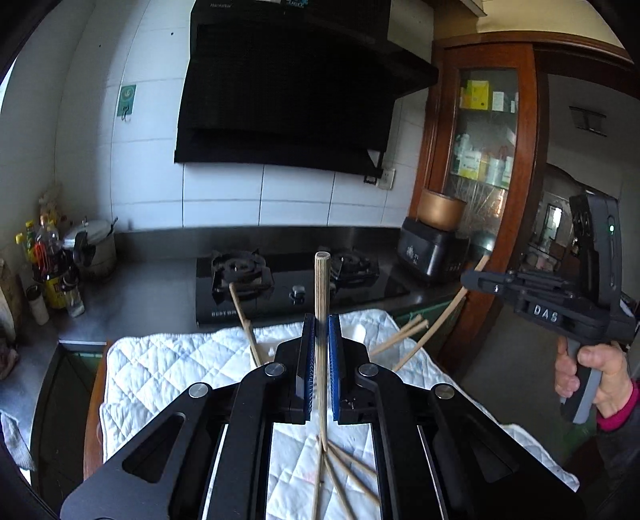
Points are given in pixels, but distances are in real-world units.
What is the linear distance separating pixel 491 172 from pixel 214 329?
1.292m

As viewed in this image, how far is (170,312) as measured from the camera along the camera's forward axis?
0.585 metres

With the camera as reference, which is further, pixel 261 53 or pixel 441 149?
pixel 441 149

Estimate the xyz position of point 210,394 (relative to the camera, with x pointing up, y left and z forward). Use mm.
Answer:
(-40, 34, 60)

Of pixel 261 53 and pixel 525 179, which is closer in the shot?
pixel 261 53

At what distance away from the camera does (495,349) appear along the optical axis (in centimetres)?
165.9

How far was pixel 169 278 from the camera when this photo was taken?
28.94 inches

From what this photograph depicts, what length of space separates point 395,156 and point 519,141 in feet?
2.154

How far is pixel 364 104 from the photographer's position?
2.934 ft

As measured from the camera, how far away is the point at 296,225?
109.7 centimetres

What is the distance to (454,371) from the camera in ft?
3.707

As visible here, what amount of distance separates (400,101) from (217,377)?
4.499ft

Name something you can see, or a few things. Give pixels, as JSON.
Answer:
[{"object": "wooden chopstick", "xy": [321, 296]}]

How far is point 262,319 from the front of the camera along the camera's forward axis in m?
0.641

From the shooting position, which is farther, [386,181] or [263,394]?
[386,181]

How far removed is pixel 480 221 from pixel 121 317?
58.21 inches

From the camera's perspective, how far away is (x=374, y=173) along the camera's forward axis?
1090 millimetres

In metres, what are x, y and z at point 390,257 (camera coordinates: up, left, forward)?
(0.007, -0.341, 1.216)
